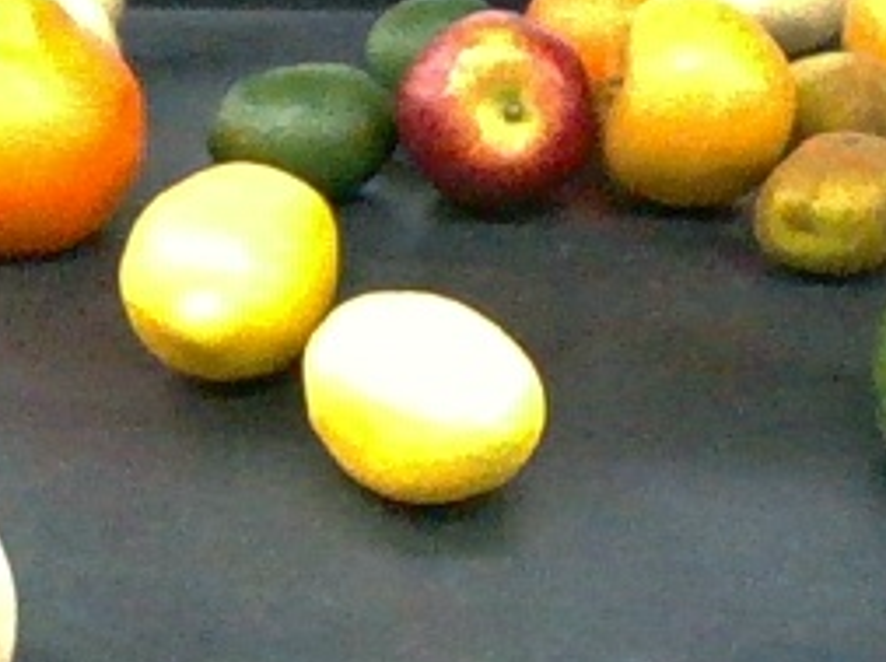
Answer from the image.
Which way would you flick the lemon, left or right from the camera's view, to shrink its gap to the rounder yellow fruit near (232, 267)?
Left.
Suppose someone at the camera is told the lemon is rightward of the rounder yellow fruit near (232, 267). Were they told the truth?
Yes.
